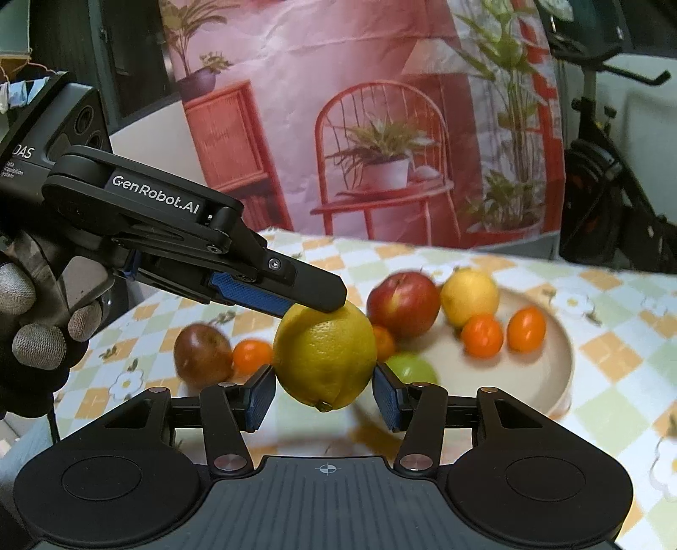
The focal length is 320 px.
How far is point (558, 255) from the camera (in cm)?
105.2
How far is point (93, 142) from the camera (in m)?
0.13
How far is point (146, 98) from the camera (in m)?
1.03
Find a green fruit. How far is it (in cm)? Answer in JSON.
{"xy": [412, 369], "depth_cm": 19.7}
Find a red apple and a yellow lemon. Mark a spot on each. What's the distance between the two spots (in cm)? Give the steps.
Red apple: at (403, 304), depth ~ 25.6 cm
Yellow lemon: at (323, 354), depth ~ 12.7 cm
Offset across the image ~ 6.7 cm
Depth offset = 25.6 - 12.7 = 12.9 cm
Total distance = sqrt(offset across the image**2 + depth offset**2) = sqrt(6.7**2 + 12.9**2) = 14.5 cm
